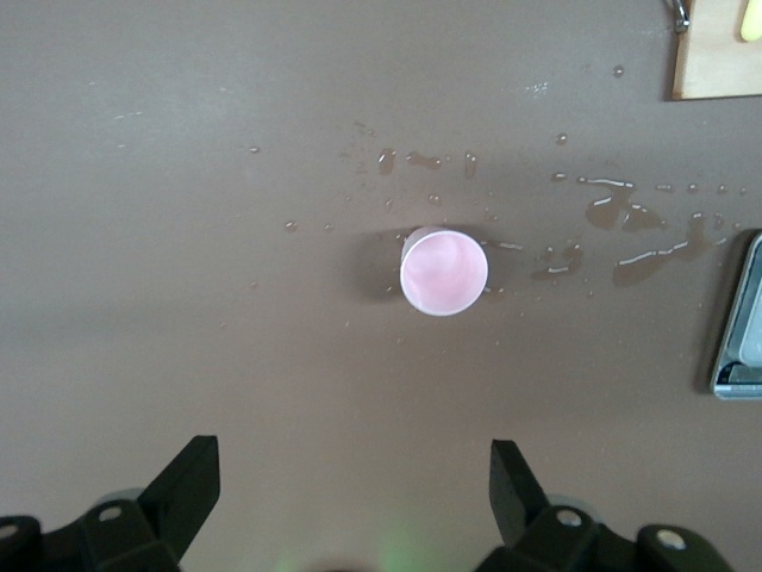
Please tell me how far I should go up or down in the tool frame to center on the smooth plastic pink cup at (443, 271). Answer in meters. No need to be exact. 0.06 m up
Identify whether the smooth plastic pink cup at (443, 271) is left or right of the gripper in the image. right
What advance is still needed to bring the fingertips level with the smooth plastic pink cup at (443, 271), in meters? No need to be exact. 0.28 m
